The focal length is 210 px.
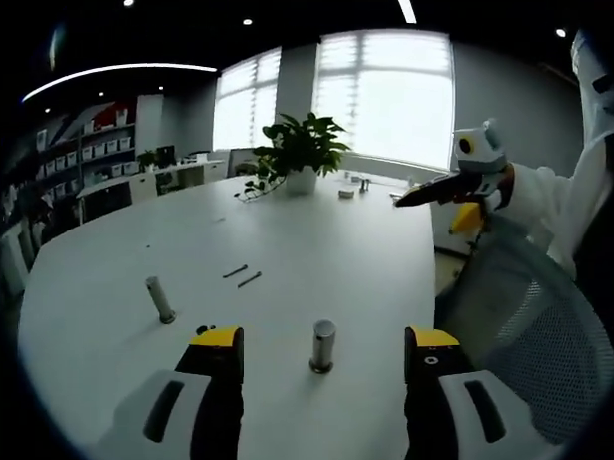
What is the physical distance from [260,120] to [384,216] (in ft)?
10.28

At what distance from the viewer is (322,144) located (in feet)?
2.73

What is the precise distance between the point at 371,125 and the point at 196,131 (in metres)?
3.95

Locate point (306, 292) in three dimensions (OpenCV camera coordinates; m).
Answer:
(-0.002, 0.097, 0.316)

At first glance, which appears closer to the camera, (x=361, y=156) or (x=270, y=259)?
(x=270, y=259)

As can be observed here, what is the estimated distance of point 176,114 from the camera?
4105mm

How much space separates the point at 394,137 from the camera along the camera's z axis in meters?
2.12

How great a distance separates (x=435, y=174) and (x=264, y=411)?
8.080 feet

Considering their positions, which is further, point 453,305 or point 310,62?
point 310,62

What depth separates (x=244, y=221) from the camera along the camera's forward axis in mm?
593

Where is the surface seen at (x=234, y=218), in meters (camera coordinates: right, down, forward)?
(-0.221, -0.037, 0.615)

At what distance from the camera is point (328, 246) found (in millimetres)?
466

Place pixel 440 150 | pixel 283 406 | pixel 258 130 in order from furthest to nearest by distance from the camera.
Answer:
pixel 258 130, pixel 440 150, pixel 283 406

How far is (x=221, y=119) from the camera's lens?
356.1cm

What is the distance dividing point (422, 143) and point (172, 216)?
2407 mm

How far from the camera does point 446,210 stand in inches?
77.68

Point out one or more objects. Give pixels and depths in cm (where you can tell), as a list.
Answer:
- grey mesh chair (516, 324)
- potted plant (298, 148): 84.5 cm

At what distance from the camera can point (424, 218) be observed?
72.5 cm
